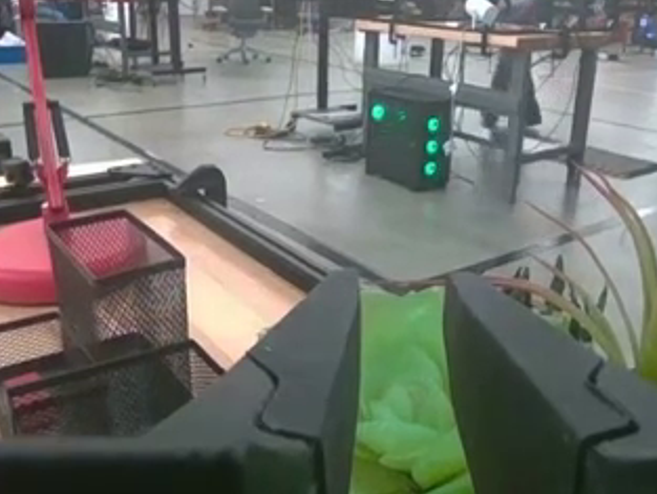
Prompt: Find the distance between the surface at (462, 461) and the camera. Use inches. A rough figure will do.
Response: Around 6 inches.

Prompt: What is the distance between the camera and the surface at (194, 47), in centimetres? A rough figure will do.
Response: Looks like 491 centimetres.

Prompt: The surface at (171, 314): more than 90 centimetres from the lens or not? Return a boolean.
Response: false

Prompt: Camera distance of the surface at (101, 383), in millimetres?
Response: Somewhere near 392 millimetres.

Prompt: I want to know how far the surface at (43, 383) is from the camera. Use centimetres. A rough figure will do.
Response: Close to 38 centimetres.

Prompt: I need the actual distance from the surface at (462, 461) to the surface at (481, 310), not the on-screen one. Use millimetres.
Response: 80 millimetres or so.

